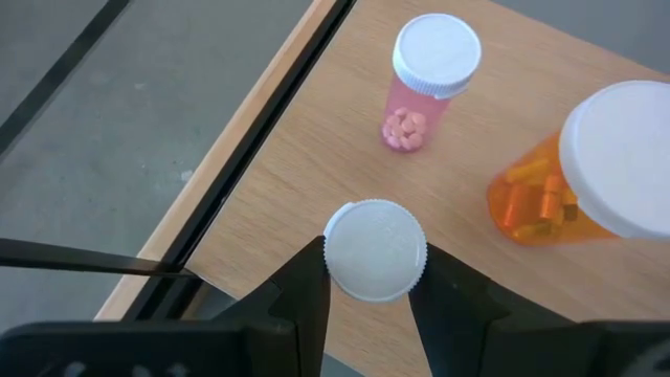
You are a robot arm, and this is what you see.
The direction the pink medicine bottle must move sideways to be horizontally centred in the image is left.
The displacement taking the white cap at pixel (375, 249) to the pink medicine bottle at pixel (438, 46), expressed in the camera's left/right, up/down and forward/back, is 2.1 cm to the right, 5.9 cm up and 1.7 cm forward.
